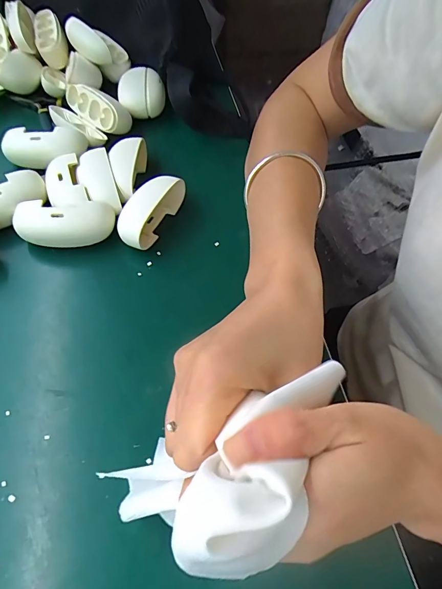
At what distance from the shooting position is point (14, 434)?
0.20 m

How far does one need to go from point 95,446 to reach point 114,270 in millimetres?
119

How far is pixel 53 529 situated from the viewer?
17.5 cm

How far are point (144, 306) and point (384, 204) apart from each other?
3.055 feet

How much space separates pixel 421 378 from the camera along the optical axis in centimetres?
31.1

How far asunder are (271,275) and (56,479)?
0.16m

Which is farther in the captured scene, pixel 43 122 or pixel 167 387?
pixel 43 122

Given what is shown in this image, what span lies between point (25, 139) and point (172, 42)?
0.17 m

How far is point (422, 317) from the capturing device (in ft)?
0.84

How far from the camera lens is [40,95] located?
14.06 inches

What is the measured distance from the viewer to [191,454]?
0.14m

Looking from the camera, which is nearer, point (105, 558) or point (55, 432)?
point (105, 558)

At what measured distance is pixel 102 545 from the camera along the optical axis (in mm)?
172

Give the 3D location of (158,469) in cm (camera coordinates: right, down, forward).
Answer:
(-3.3, 9.2, 18.9)

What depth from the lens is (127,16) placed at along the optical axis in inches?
13.68

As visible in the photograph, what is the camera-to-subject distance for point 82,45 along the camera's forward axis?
335mm

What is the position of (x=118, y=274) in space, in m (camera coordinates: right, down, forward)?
(-0.073, -0.014, 0.257)

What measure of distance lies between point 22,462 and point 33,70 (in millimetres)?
374

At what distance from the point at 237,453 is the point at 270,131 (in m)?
0.25

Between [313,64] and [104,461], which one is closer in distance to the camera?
[104,461]

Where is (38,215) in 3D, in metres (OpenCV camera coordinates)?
(-0.127, -0.055, 0.251)

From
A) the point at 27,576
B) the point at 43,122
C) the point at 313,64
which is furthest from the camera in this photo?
the point at 43,122

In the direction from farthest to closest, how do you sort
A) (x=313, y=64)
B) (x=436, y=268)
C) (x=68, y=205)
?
(x=313, y=64), (x=68, y=205), (x=436, y=268)
